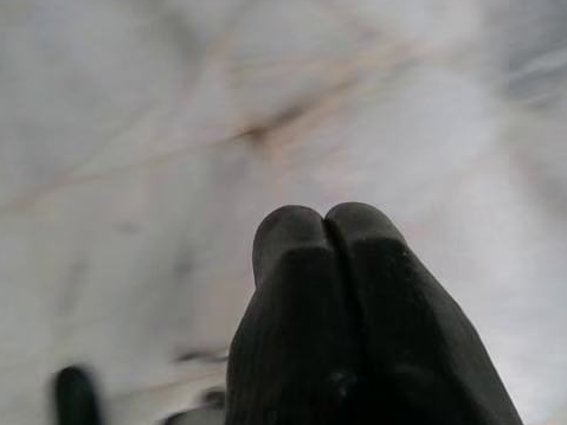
- range the surface at column 128, row 6 to the surface at column 168, row 392: 22.7 inches.
- measured depth of the surface at column 168, row 392: 24.2 inches.
- the surface at column 327, row 105 depth value: 26.7 inches.
- closer one (the surface at column 478, row 354, the surface at column 213, row 174): The surface at column 478, row 354.
- viewer distance to the surface at column 294, row 126: 26.6 inches.
- the surface at column 53, row 180 depth from viewpoint: 28.4 inches.
- the surface at column 213, row 174 → the surface at column 327, row 105 length: 7.3 inches.
